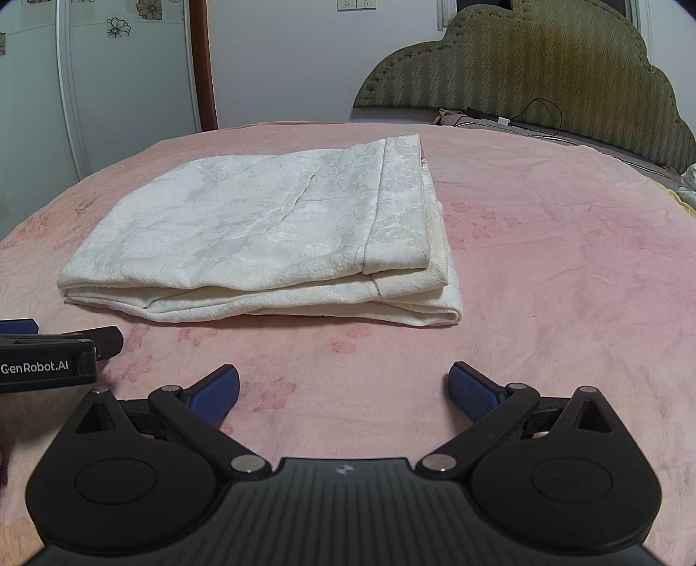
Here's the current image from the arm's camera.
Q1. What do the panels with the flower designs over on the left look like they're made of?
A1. They look like frosted or tinted glass set in metal-coloured frames.

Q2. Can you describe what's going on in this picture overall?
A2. A bedroom is seen from behind a black two-fingered gripper, with a neatly folded white cloth lying on a bed covered in faded pink fabric. A scalloped, olive-toned headboard rises at the back right, and pale sliding doors with flower decorations stand at the left. Part of another black device pokes in from the left edge.

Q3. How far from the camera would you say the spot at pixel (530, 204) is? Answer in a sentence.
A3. The camera is separated from the spot at pixel (530, 204) by 0.294 m.

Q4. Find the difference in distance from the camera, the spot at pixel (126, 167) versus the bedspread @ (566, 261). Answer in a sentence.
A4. The extra depth of the spot at pixel (126, 167) over the bedspread @ (566, 261) is 0.261 m.

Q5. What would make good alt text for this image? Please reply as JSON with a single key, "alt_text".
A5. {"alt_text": "View past a black gripper with blue fingertips toward a folded white cloth on a pink bed, with a scalloped headboard behind."}

